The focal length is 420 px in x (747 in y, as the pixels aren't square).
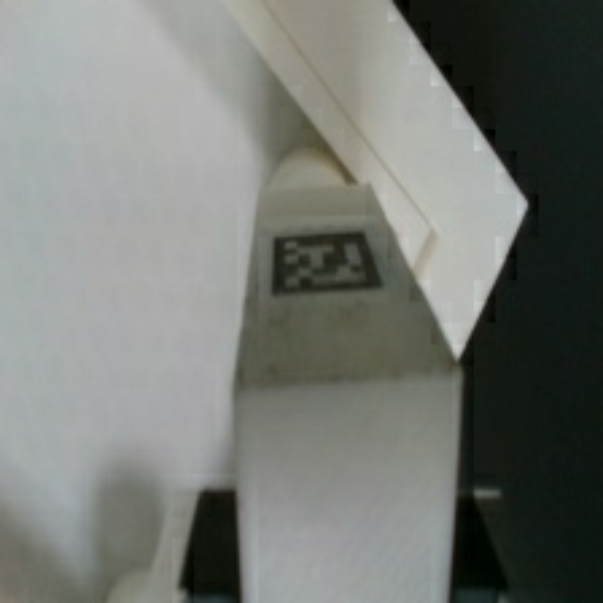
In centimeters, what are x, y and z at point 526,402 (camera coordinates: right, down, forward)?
(8.9, 2.4, 17.2)

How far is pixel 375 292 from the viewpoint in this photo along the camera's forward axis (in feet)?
0.26

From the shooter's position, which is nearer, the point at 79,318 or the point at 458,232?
the point at 458,232

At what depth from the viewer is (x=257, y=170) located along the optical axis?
0.482 ft

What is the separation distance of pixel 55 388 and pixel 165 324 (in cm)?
4.3

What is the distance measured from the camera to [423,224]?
0.13 metres

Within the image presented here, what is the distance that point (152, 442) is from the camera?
163 mm

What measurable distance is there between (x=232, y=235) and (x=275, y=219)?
0.05 m

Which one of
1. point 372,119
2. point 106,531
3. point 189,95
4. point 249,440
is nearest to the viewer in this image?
point 249,440

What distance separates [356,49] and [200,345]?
0.271 ft

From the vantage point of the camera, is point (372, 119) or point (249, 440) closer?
point (249, 440)

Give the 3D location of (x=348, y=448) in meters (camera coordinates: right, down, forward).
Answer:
(0.006, 0.013, 0.063)

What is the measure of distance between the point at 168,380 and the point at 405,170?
0.10m

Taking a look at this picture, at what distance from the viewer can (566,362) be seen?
170mm

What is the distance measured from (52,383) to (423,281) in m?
0.13

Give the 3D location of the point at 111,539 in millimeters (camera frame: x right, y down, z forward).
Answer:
(-77, 54, 170)

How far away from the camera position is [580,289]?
164mm

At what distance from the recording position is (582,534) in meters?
0.19

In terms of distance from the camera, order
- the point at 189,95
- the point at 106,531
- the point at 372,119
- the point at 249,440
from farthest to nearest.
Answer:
the point at 106,531, the point at 189,95, the point at 372,119, the point at 249,440

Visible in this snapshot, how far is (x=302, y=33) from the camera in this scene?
114 mm

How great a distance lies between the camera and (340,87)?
0.12 metres

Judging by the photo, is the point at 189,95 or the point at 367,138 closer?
the point at 367,138

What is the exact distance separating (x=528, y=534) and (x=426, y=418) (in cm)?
15.2
